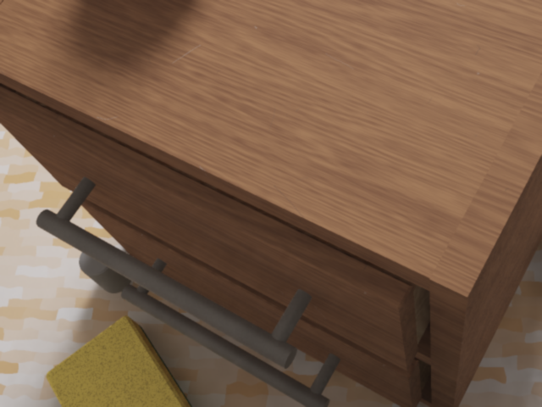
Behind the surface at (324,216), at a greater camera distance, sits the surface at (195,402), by 24.3cm.
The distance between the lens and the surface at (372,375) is 44.5cm.
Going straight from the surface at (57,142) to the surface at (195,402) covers 25.0cm.
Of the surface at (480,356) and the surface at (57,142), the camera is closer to the surface at (57,142).
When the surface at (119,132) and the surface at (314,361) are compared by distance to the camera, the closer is the surface at (119,132).
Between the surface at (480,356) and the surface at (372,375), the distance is 8.4cm.
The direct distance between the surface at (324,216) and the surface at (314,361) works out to 26.2cm.
